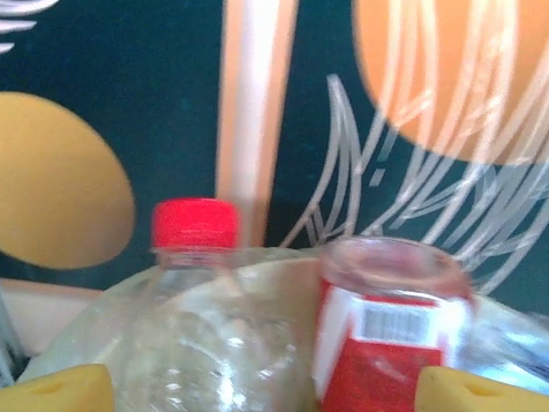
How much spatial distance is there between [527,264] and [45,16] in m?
0.41

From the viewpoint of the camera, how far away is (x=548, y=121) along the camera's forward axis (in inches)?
12.34

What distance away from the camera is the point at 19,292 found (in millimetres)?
449

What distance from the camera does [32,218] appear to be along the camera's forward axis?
388 millimetres

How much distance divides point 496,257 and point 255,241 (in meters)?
0.20

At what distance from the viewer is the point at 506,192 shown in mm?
349

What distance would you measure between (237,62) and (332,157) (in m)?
0.10

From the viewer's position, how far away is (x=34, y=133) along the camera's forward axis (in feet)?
1.10

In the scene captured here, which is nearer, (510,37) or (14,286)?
(510,37)

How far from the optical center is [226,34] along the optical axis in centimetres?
28.7

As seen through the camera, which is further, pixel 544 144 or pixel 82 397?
pixel 544 144

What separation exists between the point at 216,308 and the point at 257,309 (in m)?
0.02

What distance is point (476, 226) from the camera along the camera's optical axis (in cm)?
37.1

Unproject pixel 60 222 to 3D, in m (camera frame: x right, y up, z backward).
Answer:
(-0.187, -0.014, -0.390)

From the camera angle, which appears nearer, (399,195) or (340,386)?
(340,386)

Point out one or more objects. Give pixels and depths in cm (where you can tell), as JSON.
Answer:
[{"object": "clear red-capped bottle", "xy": [196, 346]}, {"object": "red-labelled bottle", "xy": [386, 335], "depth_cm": 18.7}]

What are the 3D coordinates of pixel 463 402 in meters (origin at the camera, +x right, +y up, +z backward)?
(0.031, -0.032, -0.075)

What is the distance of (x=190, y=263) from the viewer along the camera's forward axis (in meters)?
0.22
